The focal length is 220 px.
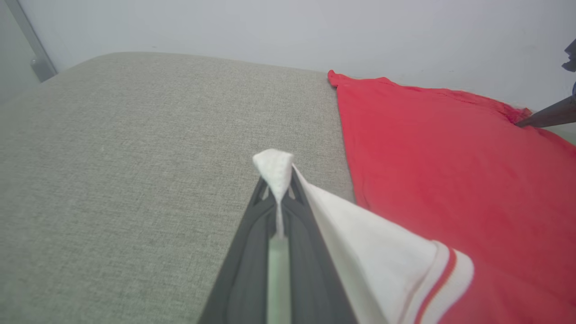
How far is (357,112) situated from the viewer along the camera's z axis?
10.48 inches

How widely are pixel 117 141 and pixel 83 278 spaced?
119mm

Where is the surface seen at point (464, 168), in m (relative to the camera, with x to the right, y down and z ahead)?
(0.179, 0.013, 0.213)

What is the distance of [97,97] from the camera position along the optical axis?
0.249 metres

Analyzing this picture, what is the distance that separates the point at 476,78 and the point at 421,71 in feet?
0.488

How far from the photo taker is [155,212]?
0.155 m

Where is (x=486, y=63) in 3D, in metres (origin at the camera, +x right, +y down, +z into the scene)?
(0.493, -0.225, 0.513)

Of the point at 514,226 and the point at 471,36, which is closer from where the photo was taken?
the point at 514,226

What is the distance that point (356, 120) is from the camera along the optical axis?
0.254 metres

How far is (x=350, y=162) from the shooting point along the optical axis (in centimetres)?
20.3

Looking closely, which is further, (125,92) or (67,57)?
(67,57)

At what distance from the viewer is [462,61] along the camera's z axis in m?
0.516

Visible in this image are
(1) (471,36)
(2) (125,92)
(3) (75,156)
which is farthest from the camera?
(1) (471,36)

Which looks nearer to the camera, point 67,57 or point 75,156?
point 75,156

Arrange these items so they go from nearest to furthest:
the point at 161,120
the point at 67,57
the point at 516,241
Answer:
the point at 516,241
the point at 161,120
the point at 67,57

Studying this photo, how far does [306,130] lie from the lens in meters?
0.232

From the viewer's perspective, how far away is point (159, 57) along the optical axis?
354 mm

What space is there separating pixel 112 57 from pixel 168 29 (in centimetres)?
22.3

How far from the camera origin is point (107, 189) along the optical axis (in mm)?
164

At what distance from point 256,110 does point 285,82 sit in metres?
0.093

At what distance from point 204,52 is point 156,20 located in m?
0.126

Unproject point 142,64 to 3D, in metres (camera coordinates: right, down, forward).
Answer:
(-0.217, -0.138, 0.327)

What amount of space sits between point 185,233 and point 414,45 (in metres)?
0.598
